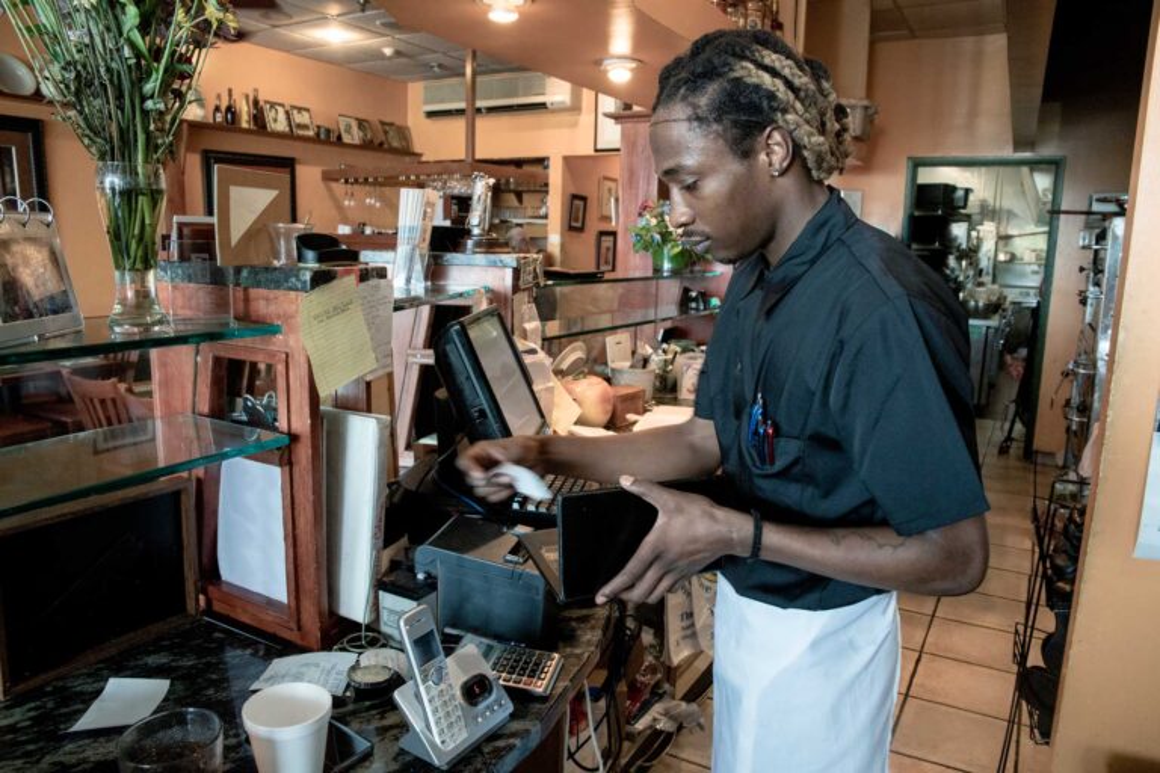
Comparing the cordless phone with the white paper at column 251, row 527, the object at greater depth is the white paper.
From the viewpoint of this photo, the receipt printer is 4.7 feet away.
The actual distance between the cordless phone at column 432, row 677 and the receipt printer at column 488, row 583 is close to 0.8 feet.
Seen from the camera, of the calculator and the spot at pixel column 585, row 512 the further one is the calculator.
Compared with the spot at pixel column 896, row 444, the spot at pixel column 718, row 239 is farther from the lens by 0.6 feet.
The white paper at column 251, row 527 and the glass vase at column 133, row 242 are 1.5 feet apart.
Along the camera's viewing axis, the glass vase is 4.2 feet out.
